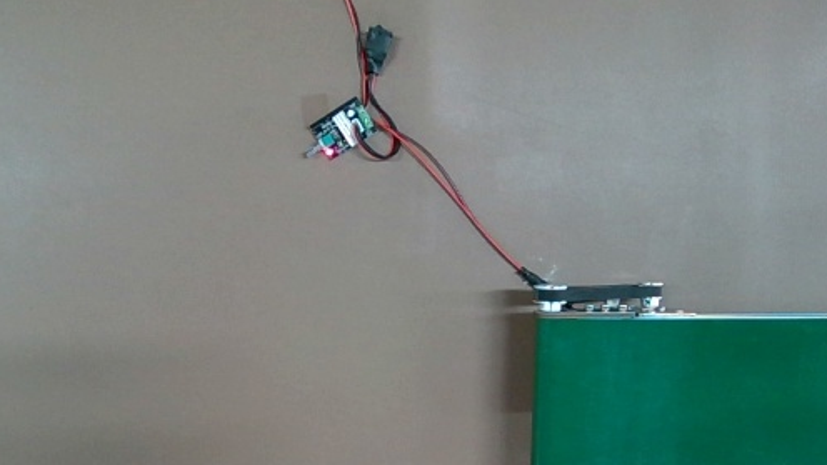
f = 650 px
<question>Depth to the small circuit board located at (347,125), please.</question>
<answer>Depth: 564 millimeters.</answer>
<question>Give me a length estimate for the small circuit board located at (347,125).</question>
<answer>63 millimeters or so.</answer>
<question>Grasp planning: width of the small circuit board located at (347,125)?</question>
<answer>That'd be about 36 millimeters.</answer>
